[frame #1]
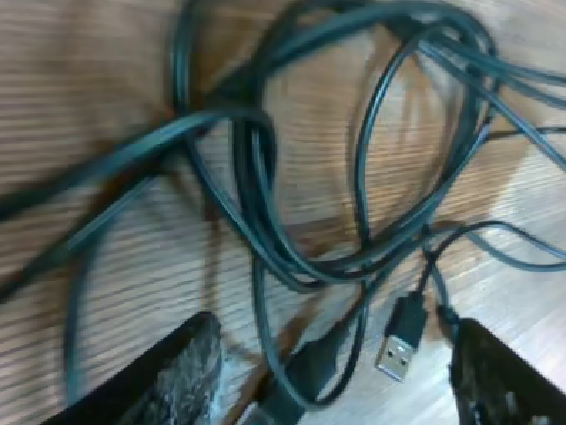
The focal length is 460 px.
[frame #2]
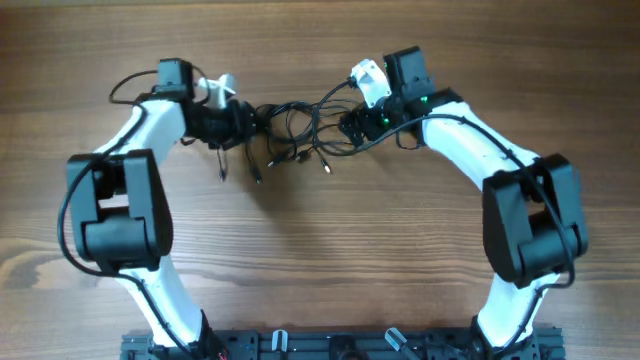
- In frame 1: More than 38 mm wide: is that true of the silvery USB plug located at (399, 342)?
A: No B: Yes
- A
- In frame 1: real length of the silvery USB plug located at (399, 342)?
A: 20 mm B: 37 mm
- B
